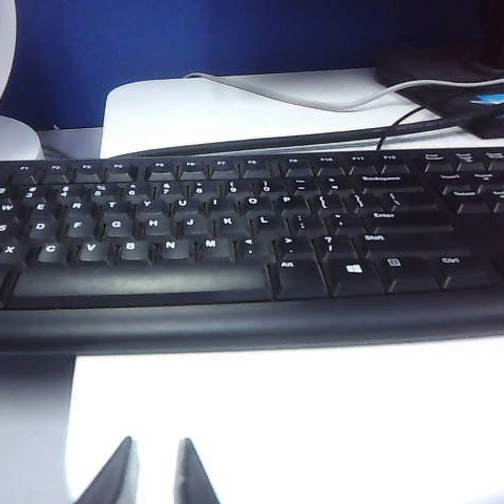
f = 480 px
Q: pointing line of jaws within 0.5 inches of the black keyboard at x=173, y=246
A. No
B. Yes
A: A
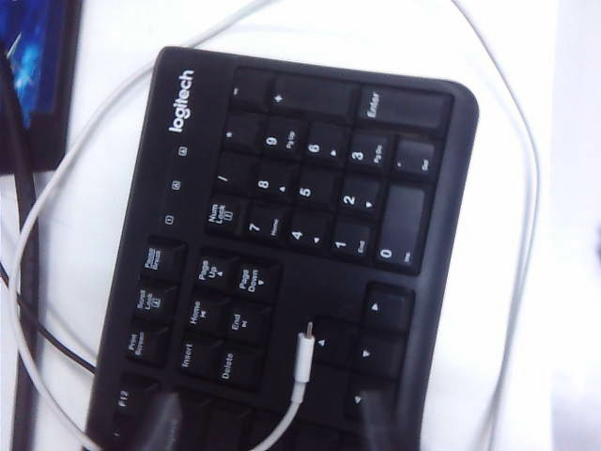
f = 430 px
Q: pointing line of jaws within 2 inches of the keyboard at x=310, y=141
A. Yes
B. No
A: A
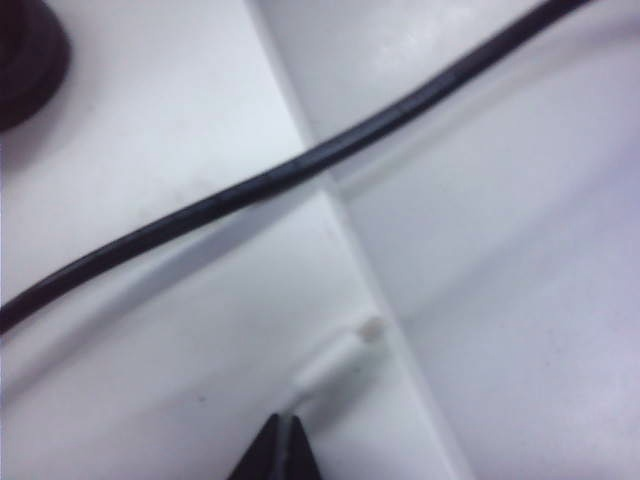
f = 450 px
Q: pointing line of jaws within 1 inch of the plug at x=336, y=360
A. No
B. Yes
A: B
